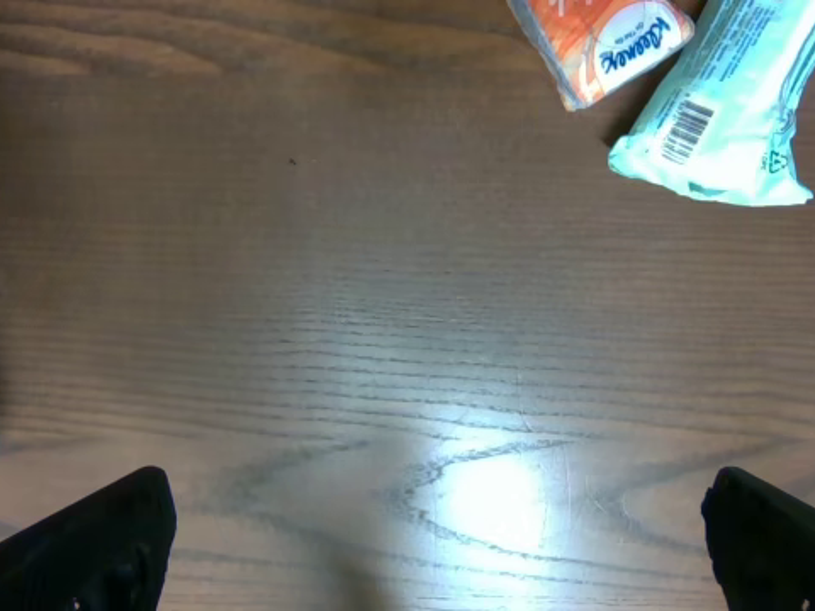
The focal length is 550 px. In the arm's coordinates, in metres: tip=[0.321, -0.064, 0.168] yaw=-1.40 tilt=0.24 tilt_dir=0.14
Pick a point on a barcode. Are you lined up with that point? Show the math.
Barcode: at (691, 116)
Where the gripper would land: (429, 297)
Gap right in the picture ≈ 0.102 m
Gap up in the picture ≈ 0.082 m
Picture right, in the arm's axes = (cos(yaw), sin(yaw)) = (cos(-1.40), sin(-1.40)) = (0.170, -0.985)
Picture up, in the arm's axes = (-sin(yaw), cos(yaw)) = (0.985, 0.170)
Move = gap right * picture right + gap up * picture up = 0.102 * (0.170, -0.985) + 0.082 * (0.985, 0.170) = (0.098, -0.087) m
New position = tip + move = (0.321, -0.064) + (0.098, -0.087) = (0.419, -0.151) m
Distance to move = sqrt(0.098^2 + (-0.087)^2) = 0.131 m
Lined up (within 0.02 m)? 0.131 >= 0.02, so no
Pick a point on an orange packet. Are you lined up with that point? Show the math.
Orange packet: at (601, 39)
Where the gripper would land: (429, 297)
Gap right in the picture ≈ 0.064 m
Gap up in the picture ≈ 0.109 m
Picture right, in the arm's axes = (cos(yaw), sin(yaw)) = (cos(-1.40), sin(-1.40)) = (0.170, -0.985)
Picture up, in the arm's axes = (-sin(yaw), cos(yaw)) = (0.985, 0.170)
Move = gap right * picture right + gap up * picture up = 0.064 * (0.170, -0.985) + 0.109 * (0.985, 0.170) = (0.118, -0.045) m
New position = tip + move = (0.321, -0.064) + (0.118, -0.045) = (0.439, -0.109) m
Distance to move = sqrt(0.118^2 + (-0.045)^2) = 0.126 m
Lined up (within 0.02 m)? 0.126 >= 0.02, so no
